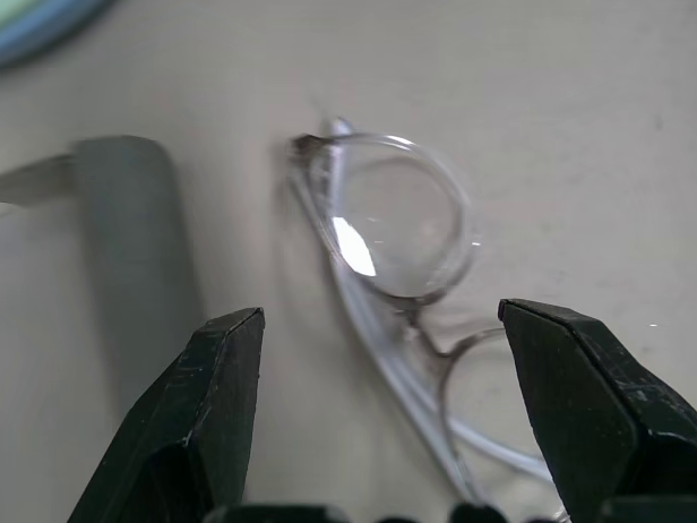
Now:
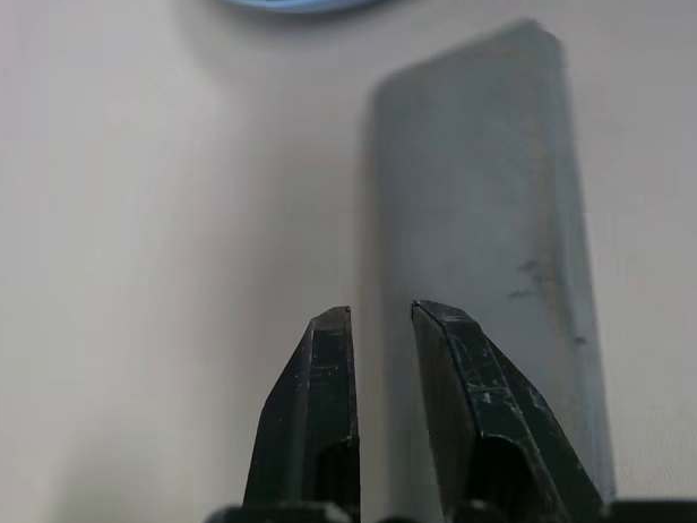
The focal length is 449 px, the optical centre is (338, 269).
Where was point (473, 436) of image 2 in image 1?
on the gripper
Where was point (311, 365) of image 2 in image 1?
on the gripper
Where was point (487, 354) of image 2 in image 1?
on the gripper
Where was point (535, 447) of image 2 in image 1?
on the gripper
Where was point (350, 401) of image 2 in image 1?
on the gripper
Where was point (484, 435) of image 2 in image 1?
on the gripper
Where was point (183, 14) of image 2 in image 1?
out of view
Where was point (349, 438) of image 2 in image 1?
on the gripper
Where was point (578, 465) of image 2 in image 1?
on the gripper
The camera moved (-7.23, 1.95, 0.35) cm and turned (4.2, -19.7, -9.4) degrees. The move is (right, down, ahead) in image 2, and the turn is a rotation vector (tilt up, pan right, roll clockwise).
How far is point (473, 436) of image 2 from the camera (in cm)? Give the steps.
Same point in image 1: it moves with the camera, so can't triangulate
Depth by eye ≈ 6.2 cm
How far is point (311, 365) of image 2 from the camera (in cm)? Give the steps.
Same point in image 1: it moves with the camera, so can't triangulate
Depth by eye ≈ 7.5 cm
